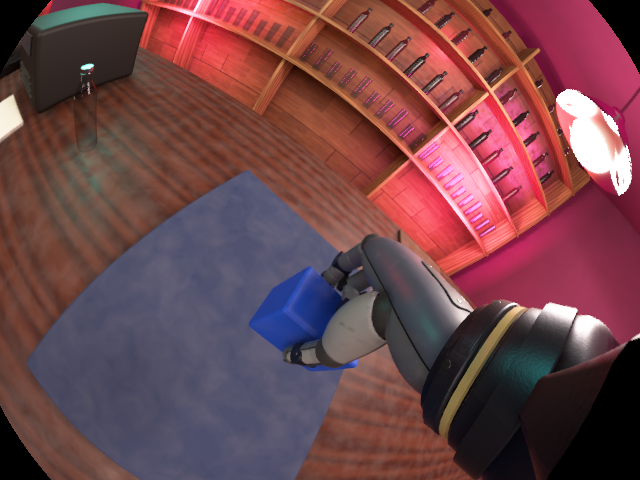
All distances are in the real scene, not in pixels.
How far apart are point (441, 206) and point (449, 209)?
11.3 centimetres

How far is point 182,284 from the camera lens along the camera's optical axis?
286mm

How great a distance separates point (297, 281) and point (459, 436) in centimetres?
14.2

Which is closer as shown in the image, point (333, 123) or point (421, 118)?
point (421, 118)

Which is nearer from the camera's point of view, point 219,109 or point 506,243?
point 219,109

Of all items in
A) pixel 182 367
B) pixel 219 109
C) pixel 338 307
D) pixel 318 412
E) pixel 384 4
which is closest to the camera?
pixel 338 307

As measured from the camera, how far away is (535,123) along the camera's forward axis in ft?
3.884

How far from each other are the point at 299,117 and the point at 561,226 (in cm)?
322.4

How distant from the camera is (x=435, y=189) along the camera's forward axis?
6.875 feet

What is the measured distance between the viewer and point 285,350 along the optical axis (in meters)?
0.158

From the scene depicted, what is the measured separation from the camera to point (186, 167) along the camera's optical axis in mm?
422

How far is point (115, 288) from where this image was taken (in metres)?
0.211

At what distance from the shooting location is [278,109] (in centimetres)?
194.2

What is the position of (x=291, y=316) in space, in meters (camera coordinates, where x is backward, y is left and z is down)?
(-0.137, 0.019, 0.051)

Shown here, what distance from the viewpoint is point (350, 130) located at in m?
1.940

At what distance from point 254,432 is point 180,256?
0.991 ft

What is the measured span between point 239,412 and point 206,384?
64 mm

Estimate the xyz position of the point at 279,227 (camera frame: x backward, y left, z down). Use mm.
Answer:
(-468, 88, -27)

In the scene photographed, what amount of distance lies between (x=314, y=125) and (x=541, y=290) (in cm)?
294.2

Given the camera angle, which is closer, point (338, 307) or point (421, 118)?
point (338, 307)

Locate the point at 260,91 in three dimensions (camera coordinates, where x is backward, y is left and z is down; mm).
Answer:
(-1831, 617, -1541)

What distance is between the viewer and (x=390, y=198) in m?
2.332

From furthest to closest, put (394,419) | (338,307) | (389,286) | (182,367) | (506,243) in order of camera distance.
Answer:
(506,243)
(394,419)
(182,367)
(338,307)
(389,286)
